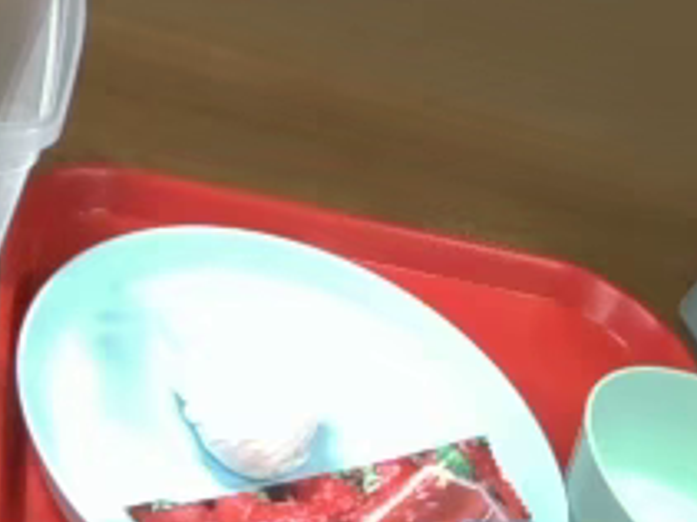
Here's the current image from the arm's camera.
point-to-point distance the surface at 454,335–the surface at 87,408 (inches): 5.8
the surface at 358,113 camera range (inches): 23.4
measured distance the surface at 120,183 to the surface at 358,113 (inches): 7.9
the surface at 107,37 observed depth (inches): 21.9
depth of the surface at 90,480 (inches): 12.3
